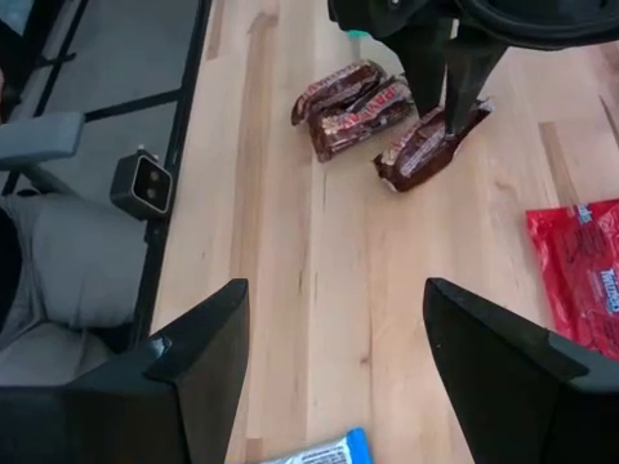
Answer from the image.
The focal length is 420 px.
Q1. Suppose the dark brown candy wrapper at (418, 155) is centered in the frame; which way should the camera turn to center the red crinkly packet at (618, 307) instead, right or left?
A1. right

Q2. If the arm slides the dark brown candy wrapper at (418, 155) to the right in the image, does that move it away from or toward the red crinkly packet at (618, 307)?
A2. toward

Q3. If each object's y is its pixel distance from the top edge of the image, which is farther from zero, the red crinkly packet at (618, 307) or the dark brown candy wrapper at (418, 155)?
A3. the red crinkly packet

